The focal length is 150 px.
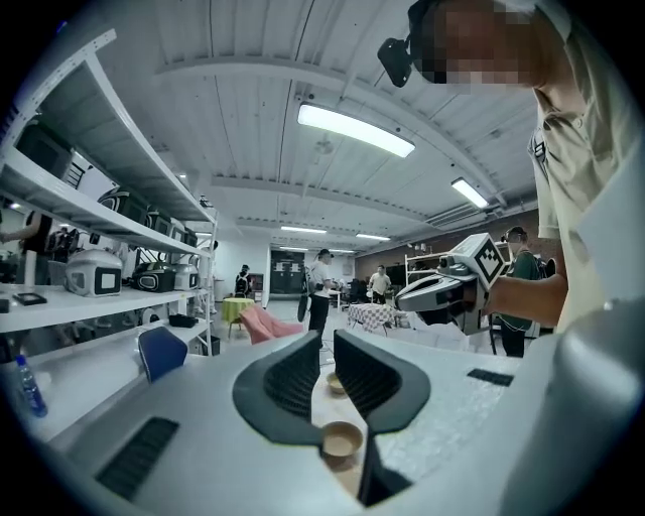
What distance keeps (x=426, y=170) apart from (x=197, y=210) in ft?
10.46

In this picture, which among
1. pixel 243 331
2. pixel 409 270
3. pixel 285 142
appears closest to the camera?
pixel 285 142

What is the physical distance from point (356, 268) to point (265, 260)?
3.22 metres

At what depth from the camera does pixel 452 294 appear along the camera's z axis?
0.19 meters

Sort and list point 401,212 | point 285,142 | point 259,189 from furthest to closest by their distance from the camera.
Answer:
point 401,212, point 259,189, point 285,142

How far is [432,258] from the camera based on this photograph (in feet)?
13.45

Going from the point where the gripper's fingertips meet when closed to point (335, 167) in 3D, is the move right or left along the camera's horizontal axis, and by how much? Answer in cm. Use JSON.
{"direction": "right", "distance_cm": 16.6}

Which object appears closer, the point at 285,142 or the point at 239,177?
the point at 285,142

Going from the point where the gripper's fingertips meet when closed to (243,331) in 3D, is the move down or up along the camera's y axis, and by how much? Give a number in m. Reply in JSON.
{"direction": "down", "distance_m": 1.567}

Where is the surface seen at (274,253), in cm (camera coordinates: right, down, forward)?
(-172.8, -9.0, 517.9)

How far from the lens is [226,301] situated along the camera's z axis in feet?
8.46

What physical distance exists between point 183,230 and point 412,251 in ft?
18.65

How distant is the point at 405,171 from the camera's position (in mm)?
2130

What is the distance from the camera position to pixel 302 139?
5.476 feet

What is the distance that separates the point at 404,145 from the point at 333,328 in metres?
3.71

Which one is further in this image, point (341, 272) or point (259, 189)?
point (341, 272)

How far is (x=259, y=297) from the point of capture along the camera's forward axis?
4.69 metres

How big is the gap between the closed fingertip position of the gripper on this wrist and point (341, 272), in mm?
5193

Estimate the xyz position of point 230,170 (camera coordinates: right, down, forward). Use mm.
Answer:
(-1595, -1453, 2158)

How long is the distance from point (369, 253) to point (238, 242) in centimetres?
460.1

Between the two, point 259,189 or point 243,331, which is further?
point 243,331

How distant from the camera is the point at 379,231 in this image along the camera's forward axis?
16.513ft

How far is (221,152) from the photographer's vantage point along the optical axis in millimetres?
1727

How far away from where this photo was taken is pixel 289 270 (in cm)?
524.9

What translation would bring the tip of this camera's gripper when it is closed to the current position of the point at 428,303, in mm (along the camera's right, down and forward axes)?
(151, 19, 89)

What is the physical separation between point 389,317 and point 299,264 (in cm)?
355.6

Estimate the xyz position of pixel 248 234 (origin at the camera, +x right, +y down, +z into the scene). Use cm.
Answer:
(-262.4, -75.5, 494.8)
